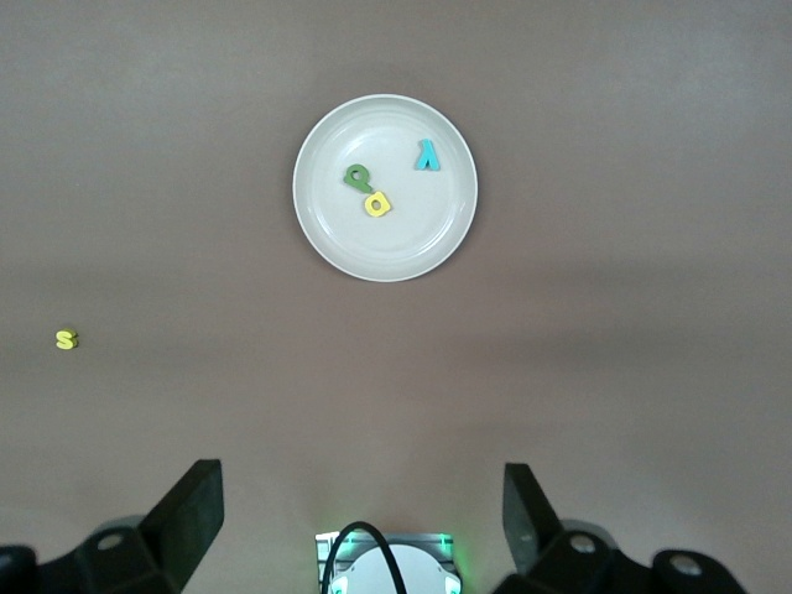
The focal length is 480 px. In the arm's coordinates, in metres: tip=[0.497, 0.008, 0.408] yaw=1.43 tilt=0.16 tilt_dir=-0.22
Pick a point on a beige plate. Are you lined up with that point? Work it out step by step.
Beige plate: at (396, 246)
Spot straight below the gripper: (390, 255)
Error right in the image ≈ 0.007 m
Error up in the image ≈ 0.009 m
Image right, in the arm's axes = (cos(yaw), sin(yaw)) = (cos(1.43), sin(1.43)) = (0.140, 0.990)
Image up, in the arm's axes = (-sin(yaw), cos(yaw)) = (-0.990, 0.140)
Move = error right × image right + error up × image up = 0.007 × (0.140, 0.990) + 0.009 × (-0.990, 0.140) = (-0.008, 0.008) m
Goal = tip + move = (0.497, 0.008) + (-0.008, 0.008) = (0.489, 0.016) m
Length of the move = √((-0.008)² + 0.008²) = 0.011 m
Lined up (within 0.02 m)? 0.011 < 0.02, so yes
